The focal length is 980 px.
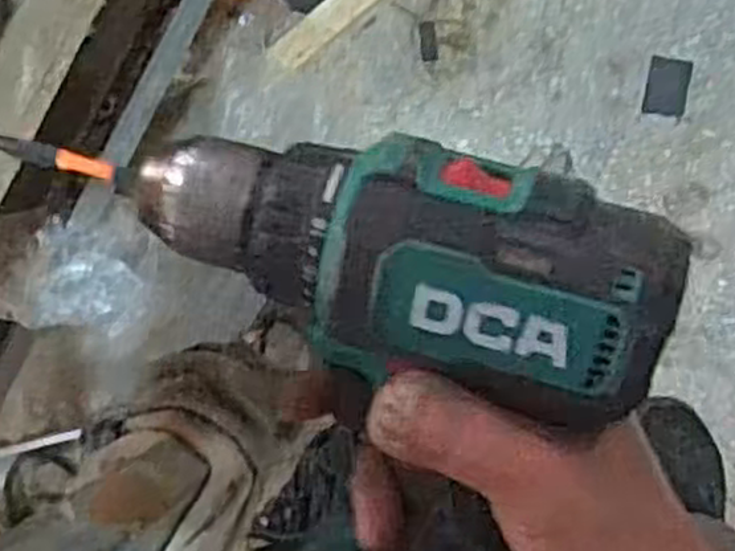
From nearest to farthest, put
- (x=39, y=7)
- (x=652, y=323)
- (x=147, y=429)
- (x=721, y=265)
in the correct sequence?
(x=652, y=323), (x=39, y=7), (x=147, y=429), (x=721, y=265)

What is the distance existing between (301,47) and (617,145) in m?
0.412

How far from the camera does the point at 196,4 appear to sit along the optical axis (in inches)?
29.98

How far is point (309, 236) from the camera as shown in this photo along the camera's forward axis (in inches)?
10.71

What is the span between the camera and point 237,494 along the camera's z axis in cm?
70.0

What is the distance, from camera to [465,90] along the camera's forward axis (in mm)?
1224

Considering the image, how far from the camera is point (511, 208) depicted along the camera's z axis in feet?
0.864

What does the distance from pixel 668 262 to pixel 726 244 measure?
97.7cm

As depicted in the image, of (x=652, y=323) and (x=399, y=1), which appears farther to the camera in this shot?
(x=399, y=1)

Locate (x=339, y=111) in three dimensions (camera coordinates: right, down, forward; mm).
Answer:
(-35, -206, 1228)

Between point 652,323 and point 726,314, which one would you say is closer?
point 652,323

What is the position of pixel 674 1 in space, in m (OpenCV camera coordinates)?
(0.375, -0.334, 1.190)

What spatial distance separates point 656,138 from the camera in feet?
3.950

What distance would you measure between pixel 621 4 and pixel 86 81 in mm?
716

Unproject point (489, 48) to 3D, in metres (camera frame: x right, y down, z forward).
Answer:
(0.152, -0.284, 1.215)

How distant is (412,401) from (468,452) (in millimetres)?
21

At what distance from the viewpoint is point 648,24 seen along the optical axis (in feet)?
3.922

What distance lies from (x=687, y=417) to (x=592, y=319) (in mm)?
1025

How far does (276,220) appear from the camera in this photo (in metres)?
0.276

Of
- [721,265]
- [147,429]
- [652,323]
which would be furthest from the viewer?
[721,265]

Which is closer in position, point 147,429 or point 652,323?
point 652,323

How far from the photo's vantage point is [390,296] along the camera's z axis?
0.883ft

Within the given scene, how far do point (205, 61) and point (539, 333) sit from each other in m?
0.971
